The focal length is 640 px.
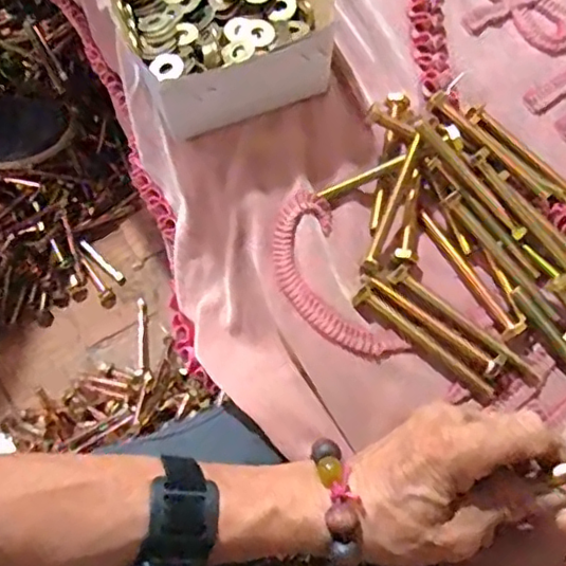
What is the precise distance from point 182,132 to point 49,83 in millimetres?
531

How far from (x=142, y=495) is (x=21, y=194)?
27.35 inches

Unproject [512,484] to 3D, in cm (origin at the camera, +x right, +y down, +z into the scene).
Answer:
(12.3, 10.8, 35.5)

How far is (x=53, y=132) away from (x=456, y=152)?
647 mm

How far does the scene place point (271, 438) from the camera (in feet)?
1.47

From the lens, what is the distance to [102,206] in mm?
956

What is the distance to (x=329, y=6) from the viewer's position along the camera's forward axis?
0.44 meters

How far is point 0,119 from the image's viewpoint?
0.86 metres

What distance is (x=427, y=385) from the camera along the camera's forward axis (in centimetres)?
42.0

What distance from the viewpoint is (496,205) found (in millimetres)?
437

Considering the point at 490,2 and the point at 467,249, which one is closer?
the point at 467,249

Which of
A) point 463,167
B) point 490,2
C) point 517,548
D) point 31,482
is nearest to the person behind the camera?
point 31,482

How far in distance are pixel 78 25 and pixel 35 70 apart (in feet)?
0.91

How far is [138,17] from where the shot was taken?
1.558ft

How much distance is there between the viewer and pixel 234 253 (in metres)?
0.47

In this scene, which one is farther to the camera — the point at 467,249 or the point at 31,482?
the point at 467,249

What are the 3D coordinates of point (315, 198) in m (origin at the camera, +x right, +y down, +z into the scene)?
(0.023, -0.061, 0.453)

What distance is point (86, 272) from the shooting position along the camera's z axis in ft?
3.05

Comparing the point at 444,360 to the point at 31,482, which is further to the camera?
the point at 444,360

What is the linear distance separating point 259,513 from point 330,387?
104 mm

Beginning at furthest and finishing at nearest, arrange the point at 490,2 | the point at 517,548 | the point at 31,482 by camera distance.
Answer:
the point at 490,2
the point at 517,548
the point at 31,482

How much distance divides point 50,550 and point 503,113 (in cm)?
41.7

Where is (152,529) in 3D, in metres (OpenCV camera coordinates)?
(-0.066, 0.125, 0.329)
